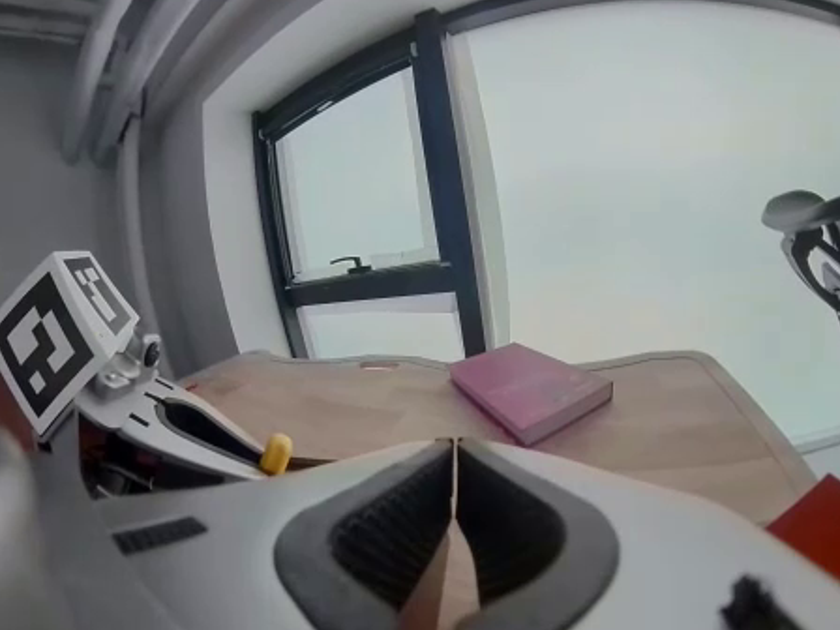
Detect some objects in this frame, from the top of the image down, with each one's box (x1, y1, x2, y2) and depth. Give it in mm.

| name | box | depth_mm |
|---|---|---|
| purple book | [450, 343, 613, 446] | 372 |
| yellow object | [261, 433, 292, 476] | 159 |

